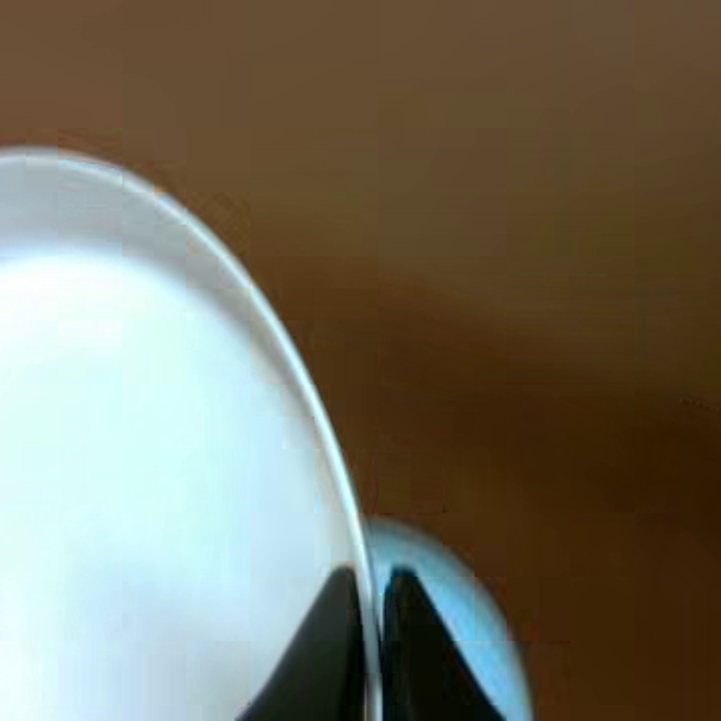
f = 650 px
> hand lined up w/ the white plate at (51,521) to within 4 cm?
no
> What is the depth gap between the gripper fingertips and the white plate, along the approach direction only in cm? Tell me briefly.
Approx. 4.1 cm.
